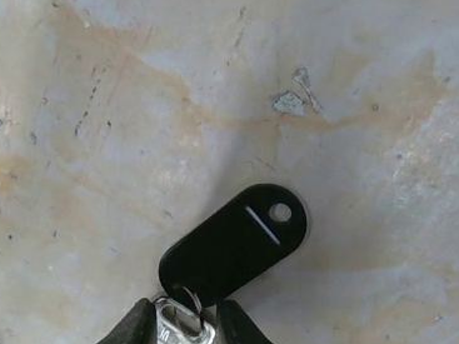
estimated width of the black-tagged key near (258,229): 21 millimeters
the black-tagged key near (258,229) camera distance: 136 millimeters
